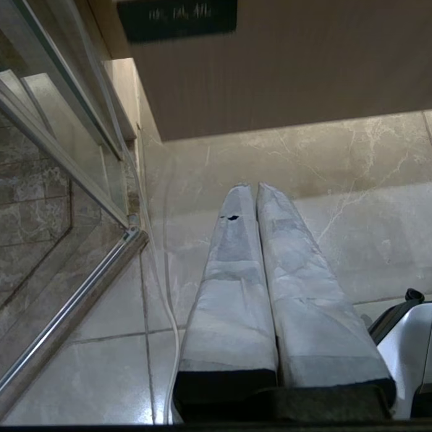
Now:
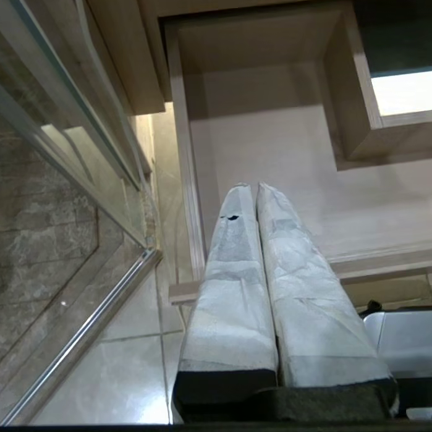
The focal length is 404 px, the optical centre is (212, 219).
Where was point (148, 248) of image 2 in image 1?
[130, 228]
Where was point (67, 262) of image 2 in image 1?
[33, 246]
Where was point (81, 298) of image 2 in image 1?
[49, 289]
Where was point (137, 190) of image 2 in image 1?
[118, 159]
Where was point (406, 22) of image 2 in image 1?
out of view
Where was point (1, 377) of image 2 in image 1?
out of view
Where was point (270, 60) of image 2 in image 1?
out of view
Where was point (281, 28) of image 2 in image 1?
out of view
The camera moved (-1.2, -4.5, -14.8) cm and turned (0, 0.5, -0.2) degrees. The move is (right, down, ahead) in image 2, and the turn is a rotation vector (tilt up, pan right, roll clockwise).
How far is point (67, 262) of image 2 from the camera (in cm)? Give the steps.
Same point in image 1: (33, 246)
Lens distortion: small
Corrected for the turn = (33, 246) rotated by (0, -0.5, 0.2) degrees = (29, 245)
Shift in x = 29 - 67 = -38 px
Pixels from centre = 29 - 212 = -183 px
Depth = (focal length × move right - pixels from centre × move ahead) / shift = (404 × (-1.2) - (-183) × (-14.8)) / (-38) = (-484.8 - 2708.4) / (-38) = -3193.2 / (-38) = 84.0 cm
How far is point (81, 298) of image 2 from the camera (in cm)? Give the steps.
Same point in image 1: (49, 289)
Lens distortion: small
Corrected for the turn = (49, 289) rotated by (0, -0.5, 0.2) degrees = (45, 289)
Shift in x = 45 - 81 = -36 px
Pixels from centre = 45 - 212 = -167 px
Depth = (focal length × move right - pixels from centre × move ahead) / shift = (404 × (-1.2) - (-167) × (-14.8)) / (-36) = (-484.8 - 2471.6) / (-36) = -2956.4 / (-36) = 82.1 cm
